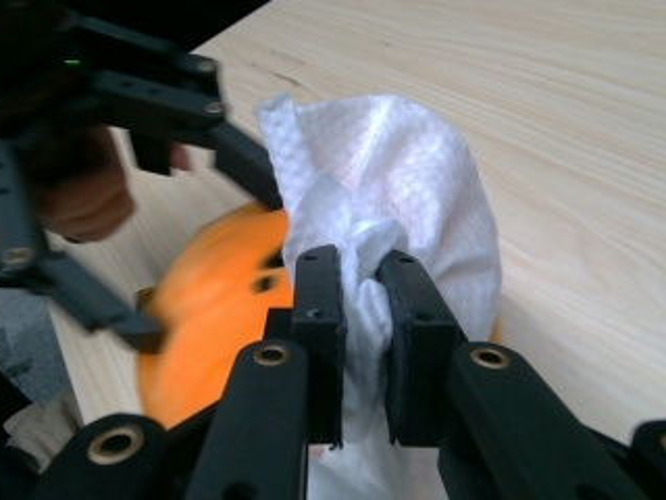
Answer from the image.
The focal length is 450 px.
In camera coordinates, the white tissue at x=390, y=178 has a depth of 11 cm.
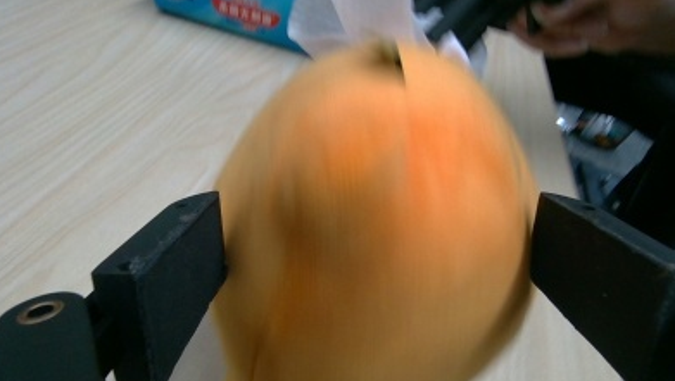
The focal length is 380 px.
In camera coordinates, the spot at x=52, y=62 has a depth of 26 cm.
